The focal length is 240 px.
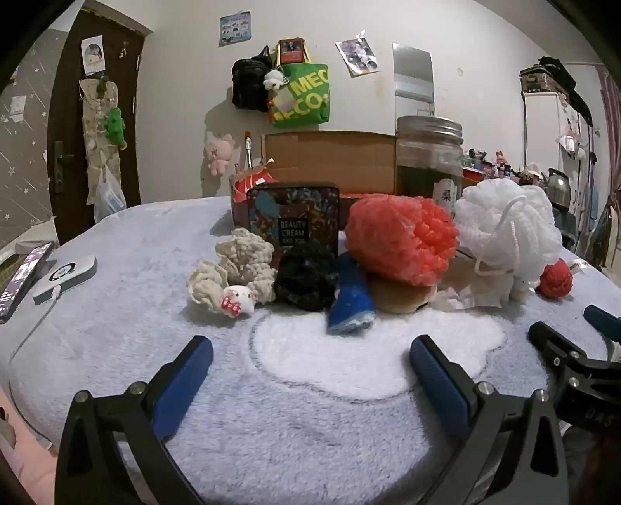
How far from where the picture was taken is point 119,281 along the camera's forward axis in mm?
168

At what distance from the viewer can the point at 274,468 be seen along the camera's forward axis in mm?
61

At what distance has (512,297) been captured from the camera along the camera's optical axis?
136 mm

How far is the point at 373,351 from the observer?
0.110m

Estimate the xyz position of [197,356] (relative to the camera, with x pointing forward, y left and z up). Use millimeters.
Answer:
(91, 50, -38)

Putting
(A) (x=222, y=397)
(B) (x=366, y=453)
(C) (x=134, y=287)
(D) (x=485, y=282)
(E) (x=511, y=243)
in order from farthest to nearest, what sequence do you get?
(C) (x=134, y=287)
(D) (x=485, y=282)
(E) (x=511, y=243)
(A) (x=222, y=397)
(B) (x=366, y=453)

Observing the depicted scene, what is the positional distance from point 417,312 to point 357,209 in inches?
2.93

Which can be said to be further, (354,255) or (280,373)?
(354,255)

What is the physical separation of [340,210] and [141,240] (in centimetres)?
26.4

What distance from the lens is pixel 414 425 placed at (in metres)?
0.072

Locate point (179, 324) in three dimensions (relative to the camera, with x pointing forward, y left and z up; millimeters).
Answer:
(127, 80, -33)

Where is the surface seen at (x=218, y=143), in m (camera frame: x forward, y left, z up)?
(1.191, 0.545, 0.745)

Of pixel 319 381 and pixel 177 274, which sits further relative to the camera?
pixel 177 274

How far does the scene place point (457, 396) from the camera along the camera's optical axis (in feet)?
0.202

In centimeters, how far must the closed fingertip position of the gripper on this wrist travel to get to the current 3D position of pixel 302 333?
0.8

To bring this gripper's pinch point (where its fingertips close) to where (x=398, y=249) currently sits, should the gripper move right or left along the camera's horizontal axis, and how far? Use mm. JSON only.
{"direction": "right", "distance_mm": 47}

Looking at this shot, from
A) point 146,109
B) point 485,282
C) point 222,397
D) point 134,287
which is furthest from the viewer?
point 146,109

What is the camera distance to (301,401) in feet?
0.285

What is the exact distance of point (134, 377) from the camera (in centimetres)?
8.7

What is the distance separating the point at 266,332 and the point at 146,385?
7.0 cm

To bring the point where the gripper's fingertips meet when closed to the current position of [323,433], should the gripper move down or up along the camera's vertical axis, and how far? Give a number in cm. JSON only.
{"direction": "down", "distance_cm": 2.7}

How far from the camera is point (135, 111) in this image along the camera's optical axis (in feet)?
3.360

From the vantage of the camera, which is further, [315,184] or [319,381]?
[315,184]

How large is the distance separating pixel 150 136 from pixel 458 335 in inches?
71.65

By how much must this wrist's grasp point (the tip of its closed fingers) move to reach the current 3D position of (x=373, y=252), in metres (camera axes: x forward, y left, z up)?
(0.007, -0.037, 0.045)

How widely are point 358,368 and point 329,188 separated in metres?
0.120

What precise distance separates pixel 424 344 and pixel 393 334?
28mm
